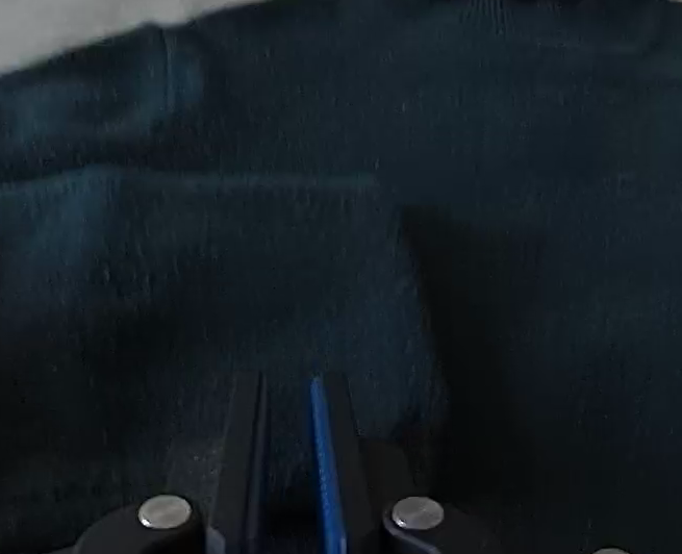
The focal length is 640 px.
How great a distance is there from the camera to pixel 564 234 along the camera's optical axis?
0.18 m

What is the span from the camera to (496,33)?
10.04 inches

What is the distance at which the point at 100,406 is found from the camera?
133mm

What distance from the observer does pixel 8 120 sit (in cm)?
20.5

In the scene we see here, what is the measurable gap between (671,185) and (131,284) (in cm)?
17.7

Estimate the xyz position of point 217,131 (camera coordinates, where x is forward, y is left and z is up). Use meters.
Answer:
(0.203, 0.040, 0.048)

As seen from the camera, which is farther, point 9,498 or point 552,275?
point 552,275

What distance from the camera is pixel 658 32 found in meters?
0.27

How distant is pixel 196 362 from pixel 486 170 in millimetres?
111

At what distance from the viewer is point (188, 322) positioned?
15.0 centimetres

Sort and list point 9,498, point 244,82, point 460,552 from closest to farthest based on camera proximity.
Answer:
point 460,552
point 9,498
point 244,82

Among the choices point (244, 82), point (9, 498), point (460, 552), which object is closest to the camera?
point (460, 552)

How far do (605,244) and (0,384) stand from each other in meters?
0.17

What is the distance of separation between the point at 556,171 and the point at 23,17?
0.830ft

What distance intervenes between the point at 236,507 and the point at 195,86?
0.557 feet

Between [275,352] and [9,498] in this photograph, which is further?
[275,352]

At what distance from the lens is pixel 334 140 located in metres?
0.20

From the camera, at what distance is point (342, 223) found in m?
0.18

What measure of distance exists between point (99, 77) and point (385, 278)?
0.14m

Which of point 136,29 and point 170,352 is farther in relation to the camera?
point 136,29

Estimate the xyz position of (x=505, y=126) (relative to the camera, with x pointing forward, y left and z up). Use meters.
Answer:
(0.214, -0.058, 0.052)

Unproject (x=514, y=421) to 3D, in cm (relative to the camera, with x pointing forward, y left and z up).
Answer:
(14.7, -4.2, -3.5)

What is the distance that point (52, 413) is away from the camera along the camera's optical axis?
12.9 centimetres
